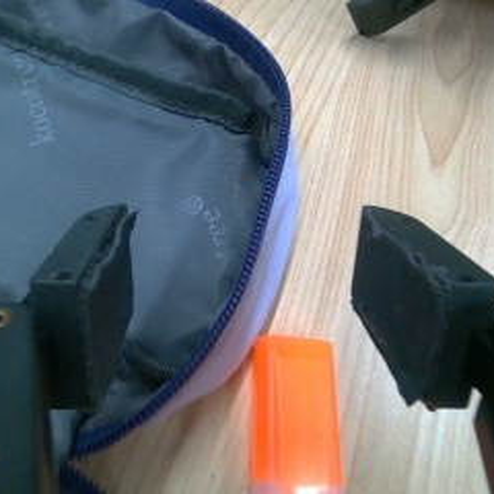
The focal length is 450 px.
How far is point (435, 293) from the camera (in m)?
0.076
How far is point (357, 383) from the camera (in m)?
0.142
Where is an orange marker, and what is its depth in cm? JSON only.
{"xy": [295, 412], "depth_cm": 12.2}
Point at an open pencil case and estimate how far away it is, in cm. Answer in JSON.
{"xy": [36, 134], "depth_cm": 15.5}
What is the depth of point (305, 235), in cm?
16.5
